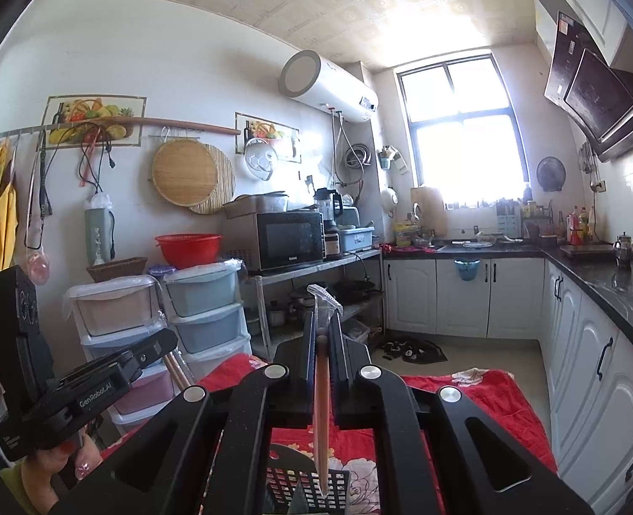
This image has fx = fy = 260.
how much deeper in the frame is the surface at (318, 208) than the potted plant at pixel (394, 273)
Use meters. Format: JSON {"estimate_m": null}
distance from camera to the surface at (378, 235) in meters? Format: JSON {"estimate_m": 2.26}
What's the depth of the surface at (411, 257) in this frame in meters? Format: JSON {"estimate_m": 1.85}
